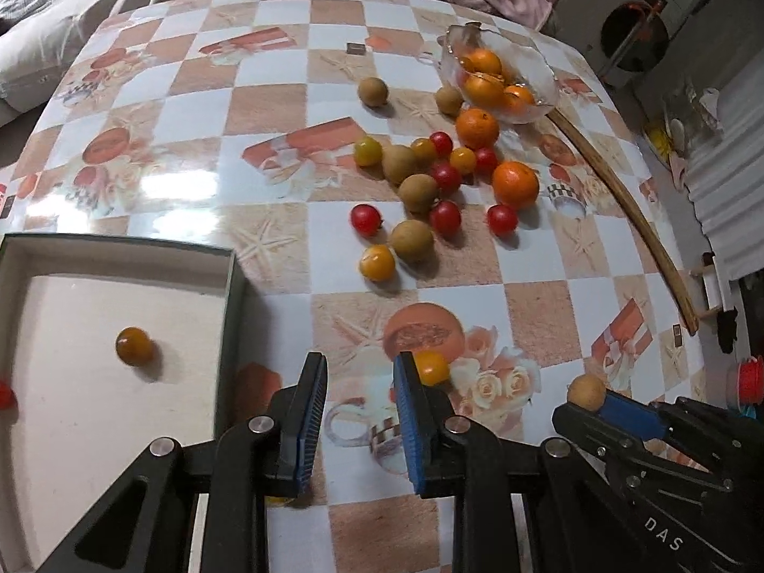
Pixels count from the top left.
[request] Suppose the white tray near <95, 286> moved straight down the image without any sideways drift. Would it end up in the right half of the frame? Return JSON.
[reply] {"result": "no"}
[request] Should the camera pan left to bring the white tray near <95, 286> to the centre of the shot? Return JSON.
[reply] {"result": "yes"}
